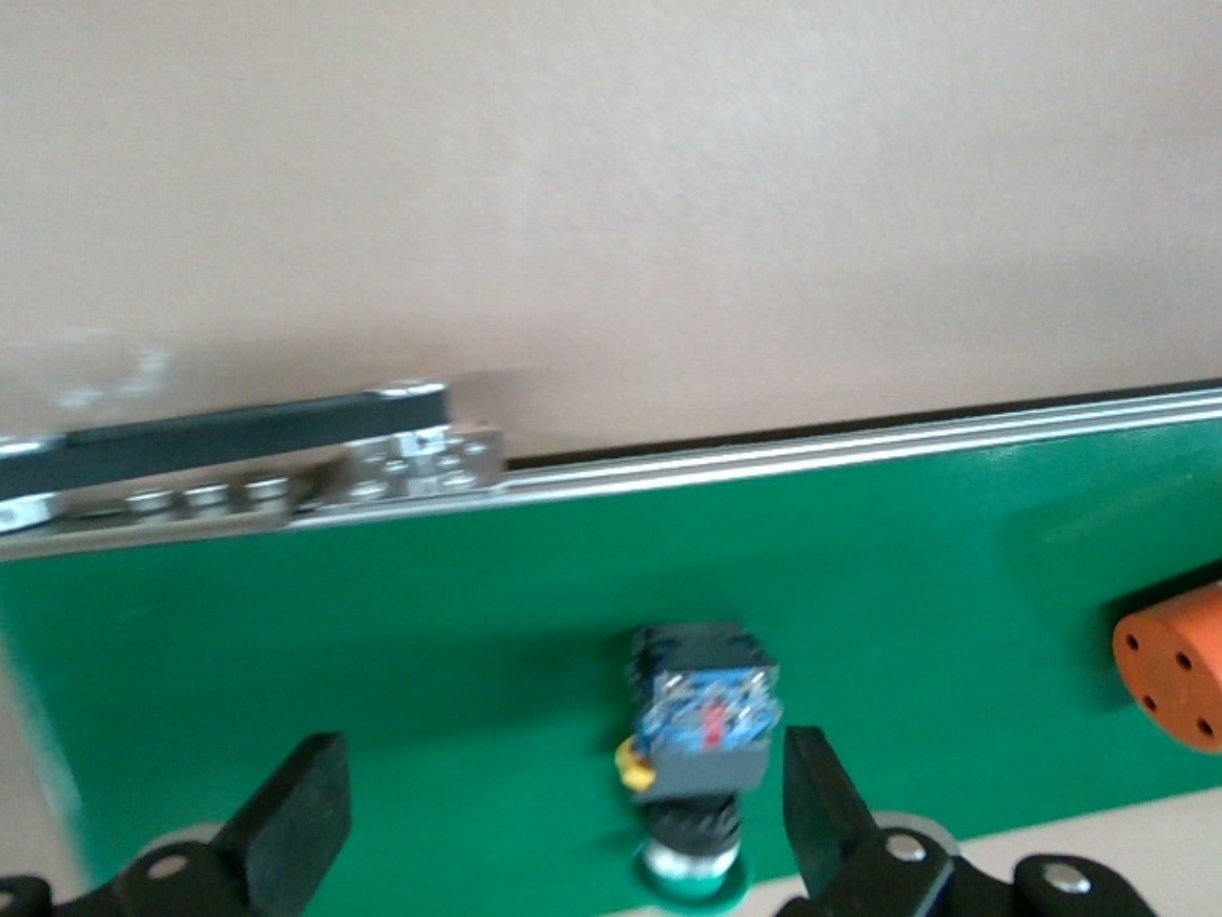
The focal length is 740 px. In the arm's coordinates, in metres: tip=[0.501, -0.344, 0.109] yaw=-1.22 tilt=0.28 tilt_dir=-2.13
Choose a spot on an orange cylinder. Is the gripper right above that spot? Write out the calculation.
Orange cylinder: pixel (1169, 644)
Going straight down, the gripper lands at: (549, 634)
Offset right in the picture ≈ 0.191 m
Offset up in the picture ≈ -0.017 m
Picture right, in the arm's axes = (cos(yaw), sin(yaw)) = (cos(-1.22), sin(-1.22)) = (0.344, -0.939)
Picture up, in the arm's axes = (-sin(yaw), cos(yaw)) = (0.939, 0.344)
Move = offset right · picture right + offset up · picture up = 0.191 · (0.344, -0.939) + (-0.017) · (0.939, 0.344) = (0.050, -0.185) m
Target = tip + move = (0.501, -0.344) + (0.050, -0.185) = (0.551, -0.529) m
Distance to move = √(0.050² + (-0.185)²) = 0.192 m
Lined up (within 0.02 m)? 0.192 ≥ 0.02, so no
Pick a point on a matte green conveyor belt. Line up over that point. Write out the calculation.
Matte green conveyor belt: pixel (936, 600)
Going straight down, the gripper lands at: (549, 634)
Offset right in the picture ≈ 0.121 m
Offset up in the picture ≈ -0.003 m
Picture right, in the arm's axes = (cos(yaw), sin(yaw)) = (cos(-1.22), sin(-1.22)) = (0.344, -0.939)
Picture up, in the arm's axes = (-sin(yaw), cos(yaw)) = (0.939, 0.344)
Move = offset right · picture right + offset up · picture up = 0.121 · (0.344, -0.939) + (-0.003) · (0.939, 0.344) = (0.039, -0.115) m
Target = tip + move = (0.501, -0.344) + (0.039, -0.115) = (0.540, -0.459) m
Distance to move = √(0.039² + (-0.115)²) = 0.121 m
Lined up before the move (within 0.02 m)? 0.121 ≥ 0.02, so no
